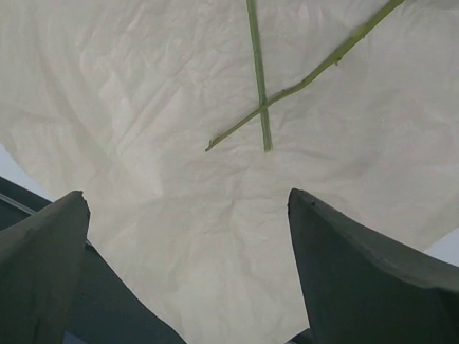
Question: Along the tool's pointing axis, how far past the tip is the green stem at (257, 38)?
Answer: about 212 millimeters

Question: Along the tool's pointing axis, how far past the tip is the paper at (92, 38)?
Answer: about 262 millimeters

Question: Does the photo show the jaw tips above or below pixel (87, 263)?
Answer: above

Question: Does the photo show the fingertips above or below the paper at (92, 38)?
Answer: below

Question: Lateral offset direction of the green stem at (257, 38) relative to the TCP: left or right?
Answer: right

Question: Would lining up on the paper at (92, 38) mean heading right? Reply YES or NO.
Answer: NO

